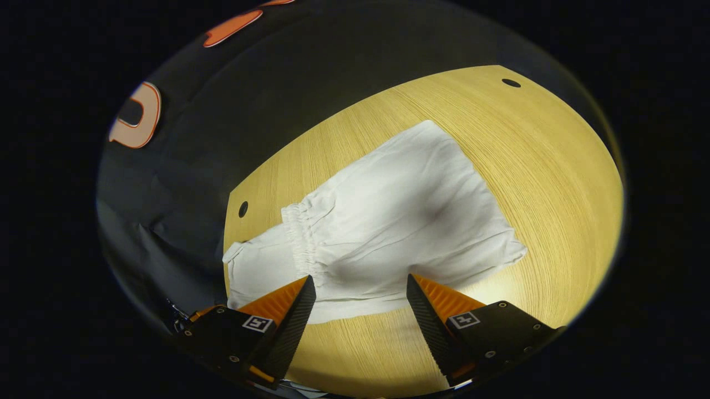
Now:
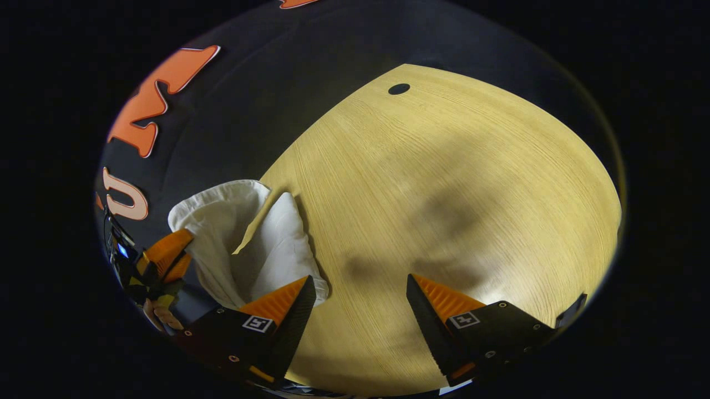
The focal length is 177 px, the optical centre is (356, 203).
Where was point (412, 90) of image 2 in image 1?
[525, 89]
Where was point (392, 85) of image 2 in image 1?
[504, 77]
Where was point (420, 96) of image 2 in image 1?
[534, 96]
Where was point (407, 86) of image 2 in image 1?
[518, 84]
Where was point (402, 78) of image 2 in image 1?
[509, 76]
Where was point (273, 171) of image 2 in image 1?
[360, 111]
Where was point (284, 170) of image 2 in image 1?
[389, 111]
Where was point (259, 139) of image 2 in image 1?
[358, 69]
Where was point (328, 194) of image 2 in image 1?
[490, 144]
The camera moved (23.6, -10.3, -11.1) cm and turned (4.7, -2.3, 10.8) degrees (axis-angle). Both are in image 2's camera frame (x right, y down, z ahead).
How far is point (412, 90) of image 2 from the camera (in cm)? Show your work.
In image 1: (525, 89)
Lens distortion: too large to triangulate
Estimated depth ≈ 29.4 cm
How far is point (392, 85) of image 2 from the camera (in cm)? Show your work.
In image 1: (504, 77)
Lens distortion: too large to triangulate
Estimated depth ≈ 33.9 cm
